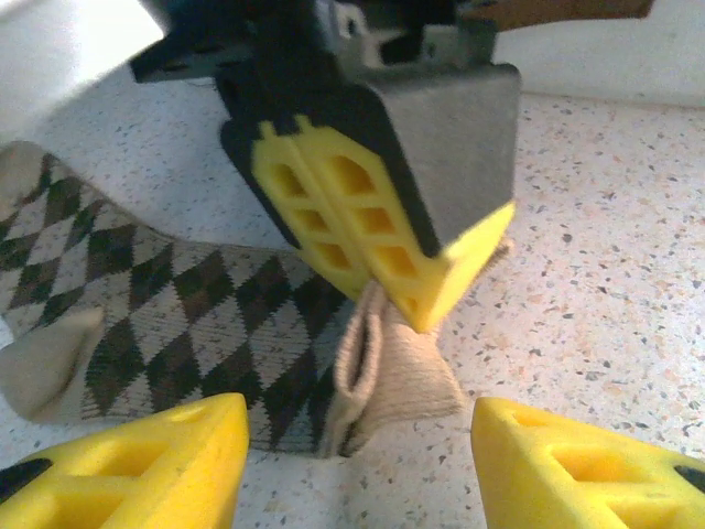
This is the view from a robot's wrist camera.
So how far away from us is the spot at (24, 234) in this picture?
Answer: 0.240 m.
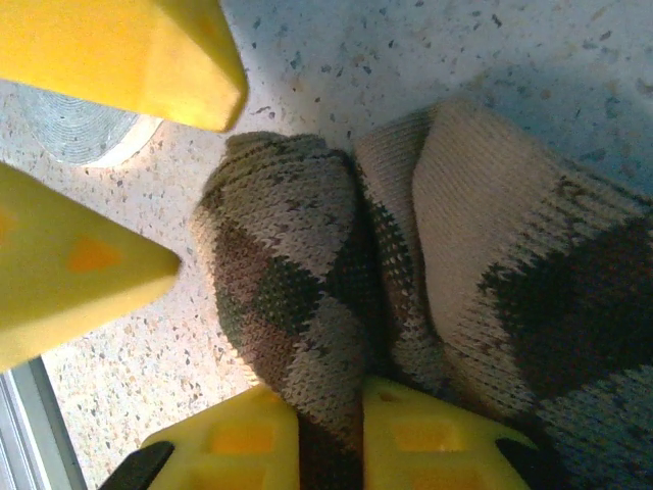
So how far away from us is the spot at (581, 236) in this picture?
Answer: 0.062 m.
